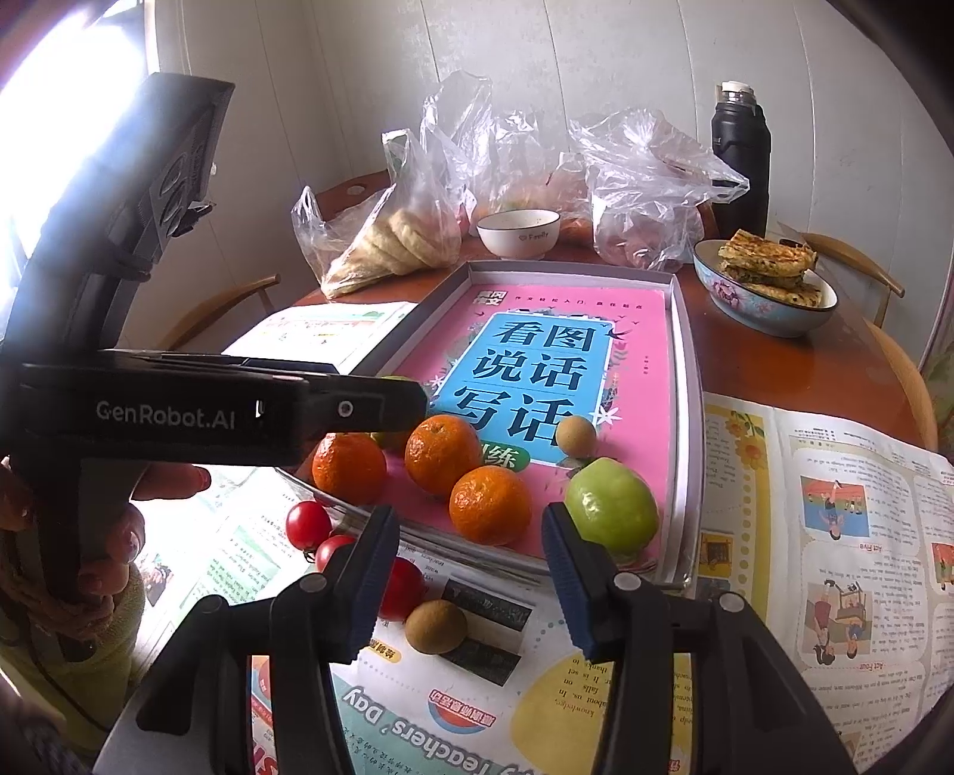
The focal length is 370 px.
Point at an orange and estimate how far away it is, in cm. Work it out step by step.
Pixel: (488, 510)
Edges: (449, 505), (530, 505)
Size in pixels = 530 − 449 = 81 px
Physical size ≈ 3.7 cm
Distance = focal length × physical size ÷ size in pixels = 370 × 3.7 ÷ 81 = 16.9 cm
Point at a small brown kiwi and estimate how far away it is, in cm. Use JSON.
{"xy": [435, 628], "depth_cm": 13.5}
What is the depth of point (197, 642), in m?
0.050
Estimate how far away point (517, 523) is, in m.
0.156
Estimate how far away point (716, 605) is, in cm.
6.3
